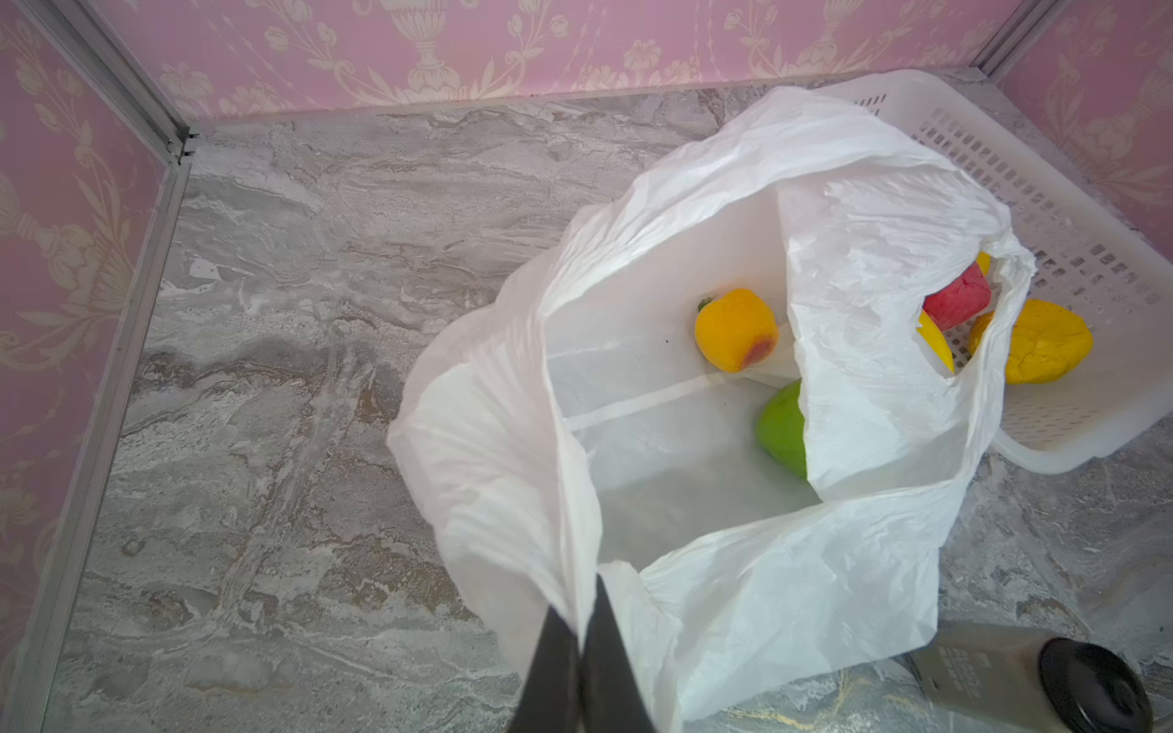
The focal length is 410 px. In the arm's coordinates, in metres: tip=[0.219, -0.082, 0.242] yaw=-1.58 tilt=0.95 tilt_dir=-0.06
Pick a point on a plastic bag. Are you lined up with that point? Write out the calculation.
Plastic bag: at (580, 459)
Spot straight below the gripper: (554, 593)
Error right in the picture ≈ 0.000 m
Error up in the picture ≈ 0.028 m
Picture right, in the arm's axes = (cos(yaw), sin(yaw)) = (cos(-1.58), sin(-1.58)) = (-0.009, -1.000)
Picture up, in the arm's axes = (-sin(yaw), cos(yaw)) = (1.000, -0.009)
Move = error right × picture right + error up × picture up = 0.000 × (-0.009, -1.000) + 0.028 × (1.000, -0.009) = (0.028, 0.000) m
Target = tip + move = (0.219, -0.082) + (0.028, 0.000) = (0.247, -0.082) m
Length of the move = √(0.028² + 0.000²) = 0.028 m
Lined up (within 0.02 m)? 0.028 ≥ 0.02, so no
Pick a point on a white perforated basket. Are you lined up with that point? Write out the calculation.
White perforated basket: at (1069, 421)
Spot straight below the gripper: (554, 593)
Error right in the picture ≈ 0.354 m
Error up in the picture ≈ 0.097 m
Picture right, in the arm's axes = (cos(yaw), sin(yaw)) = (cos(-1.58), sin(-1.58)) = (-0.009, -1.000)
Picture up, in the arm's axes = (-sin(yaw), cos(yaw)) = (1.000, -0.009)
Move = error right × picture right + error up × picture up = 0.354 × (-0.009, -1.000) + 0.097 × (1.000, -0.009) = (0.094, -0.355) m
Target = tip + move = (0.219, -0.082) + (0.094, -0.355) = (0.313, -0.437) m
Length of the move = √(0.094² + (-0.355)²) = 0.367 m
Lined up (within 0.02 m)? 0.367 ≥ 0.02, so no
